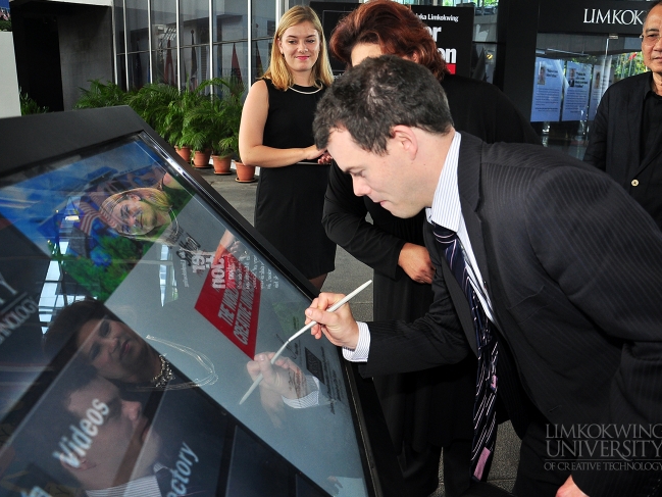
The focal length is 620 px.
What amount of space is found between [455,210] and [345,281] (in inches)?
154

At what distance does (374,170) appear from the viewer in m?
1.20

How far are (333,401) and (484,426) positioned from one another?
0.52 m

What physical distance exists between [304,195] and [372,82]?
169cm

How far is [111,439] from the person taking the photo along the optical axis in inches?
23.0

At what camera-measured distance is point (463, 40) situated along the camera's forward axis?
200 inches

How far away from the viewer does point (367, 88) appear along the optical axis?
115 cm

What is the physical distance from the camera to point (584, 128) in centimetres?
881

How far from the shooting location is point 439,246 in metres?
1.39

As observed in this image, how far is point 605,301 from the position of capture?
3.35 feet

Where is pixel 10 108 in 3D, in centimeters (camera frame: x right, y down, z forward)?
(-216, -94, 414)

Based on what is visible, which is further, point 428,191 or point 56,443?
point 428,191

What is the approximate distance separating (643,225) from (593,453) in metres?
0.44

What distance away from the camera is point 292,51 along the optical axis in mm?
2818

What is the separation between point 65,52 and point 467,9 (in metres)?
19.4

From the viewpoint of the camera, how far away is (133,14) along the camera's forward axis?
16.6m

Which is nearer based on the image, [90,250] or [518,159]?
[90,250]

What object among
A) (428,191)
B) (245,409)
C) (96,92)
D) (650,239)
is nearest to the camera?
(245,409)

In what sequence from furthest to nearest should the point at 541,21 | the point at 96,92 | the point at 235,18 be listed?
the point at 96,92 → the point at 235,18 → the point at 541,21

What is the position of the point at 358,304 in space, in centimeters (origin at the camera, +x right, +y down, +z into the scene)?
(20, 41, 454)

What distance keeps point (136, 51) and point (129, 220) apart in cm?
1739

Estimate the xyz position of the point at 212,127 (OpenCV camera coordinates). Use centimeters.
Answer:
(-213, -219, 1114)

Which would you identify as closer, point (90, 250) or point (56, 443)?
point (56, 443)
